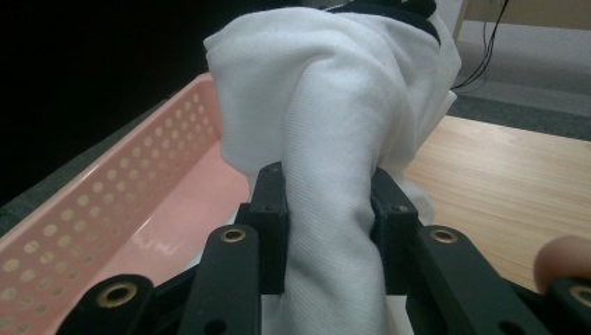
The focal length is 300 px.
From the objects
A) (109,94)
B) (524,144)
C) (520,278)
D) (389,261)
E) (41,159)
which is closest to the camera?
(389,261)

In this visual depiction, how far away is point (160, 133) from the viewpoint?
301 mm

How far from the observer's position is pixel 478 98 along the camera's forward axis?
1403 mm

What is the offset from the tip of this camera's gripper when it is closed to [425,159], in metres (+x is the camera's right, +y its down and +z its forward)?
(0.133, -0.015, 0.216)

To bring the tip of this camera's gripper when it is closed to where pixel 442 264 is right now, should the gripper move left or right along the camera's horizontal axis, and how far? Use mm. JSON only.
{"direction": "right", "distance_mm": 20}

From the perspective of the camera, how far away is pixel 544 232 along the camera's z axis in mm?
260

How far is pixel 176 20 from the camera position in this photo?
57.71 inches

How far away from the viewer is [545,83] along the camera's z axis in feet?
4.428

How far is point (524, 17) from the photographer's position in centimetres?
109.6

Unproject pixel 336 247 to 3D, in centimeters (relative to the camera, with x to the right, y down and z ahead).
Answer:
(0.9, 1.8, 6.7)

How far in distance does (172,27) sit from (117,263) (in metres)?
1.471

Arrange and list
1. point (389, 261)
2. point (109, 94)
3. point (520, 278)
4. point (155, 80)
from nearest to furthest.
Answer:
point (389, 261) → point (520, 278) → point (109, 94) → point (155, 80)

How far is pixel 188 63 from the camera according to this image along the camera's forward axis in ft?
5.258

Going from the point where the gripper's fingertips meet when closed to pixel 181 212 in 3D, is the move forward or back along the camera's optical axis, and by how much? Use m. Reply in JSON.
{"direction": "forward", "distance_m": 0.196}

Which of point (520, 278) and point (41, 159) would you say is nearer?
point (520, 278)

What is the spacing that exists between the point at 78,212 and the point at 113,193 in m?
0.031

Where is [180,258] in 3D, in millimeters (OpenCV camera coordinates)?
(-104, 83, 274)

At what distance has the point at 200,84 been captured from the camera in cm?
33.3

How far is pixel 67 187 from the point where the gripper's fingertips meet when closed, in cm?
22.6

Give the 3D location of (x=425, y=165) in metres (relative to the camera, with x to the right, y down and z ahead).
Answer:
(0.140, -0.002, 0.323)

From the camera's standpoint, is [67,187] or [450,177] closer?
[67,187]

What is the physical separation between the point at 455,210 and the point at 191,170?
27.9 centimetres

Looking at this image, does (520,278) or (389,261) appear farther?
(520,278)

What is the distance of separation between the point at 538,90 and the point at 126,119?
192.8 centimetres

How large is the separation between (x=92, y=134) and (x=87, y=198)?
127.5cm

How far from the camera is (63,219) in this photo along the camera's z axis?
0.770 feet

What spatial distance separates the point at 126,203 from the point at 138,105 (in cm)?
133.9
